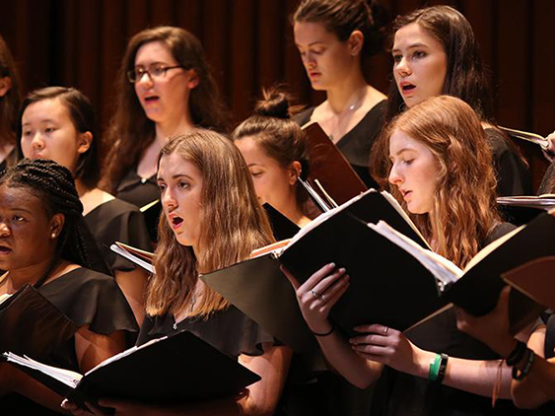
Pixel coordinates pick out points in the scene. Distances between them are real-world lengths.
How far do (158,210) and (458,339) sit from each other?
2.34 meters

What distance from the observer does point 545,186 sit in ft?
18.4

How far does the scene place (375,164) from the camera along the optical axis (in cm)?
633

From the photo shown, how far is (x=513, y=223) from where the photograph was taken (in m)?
5.50

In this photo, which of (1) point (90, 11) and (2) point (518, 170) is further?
(1) point (90, 11)

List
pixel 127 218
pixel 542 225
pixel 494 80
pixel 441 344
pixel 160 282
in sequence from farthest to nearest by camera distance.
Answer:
pixel 494 80 → pixel 127 218 → pixel 160 282 → pixel 441 344 → pixel 542 225

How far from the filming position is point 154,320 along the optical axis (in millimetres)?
5616

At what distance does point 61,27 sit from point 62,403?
19.1 ft

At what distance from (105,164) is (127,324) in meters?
2.71

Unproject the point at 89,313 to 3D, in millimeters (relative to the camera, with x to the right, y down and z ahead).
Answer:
(-472, 266, 5584)

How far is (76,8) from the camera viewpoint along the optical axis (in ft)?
34.3

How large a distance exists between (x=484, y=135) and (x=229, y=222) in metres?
0.69

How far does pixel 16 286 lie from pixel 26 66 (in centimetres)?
471

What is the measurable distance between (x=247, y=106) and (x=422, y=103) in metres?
4.52

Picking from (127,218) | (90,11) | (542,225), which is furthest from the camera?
(90,11)

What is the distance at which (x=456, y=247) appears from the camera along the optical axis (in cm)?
481

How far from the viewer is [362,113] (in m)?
7.45

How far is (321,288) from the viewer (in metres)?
4.35

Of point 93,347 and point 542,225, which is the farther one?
point 93,347

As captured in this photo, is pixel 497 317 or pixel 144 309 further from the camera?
pixel 144 309

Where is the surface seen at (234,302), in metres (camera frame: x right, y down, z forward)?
(-0.09, 0.20, 4.73)

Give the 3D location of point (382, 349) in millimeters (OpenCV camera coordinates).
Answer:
(209, 280, 4411)

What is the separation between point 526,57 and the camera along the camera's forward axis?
340 inches
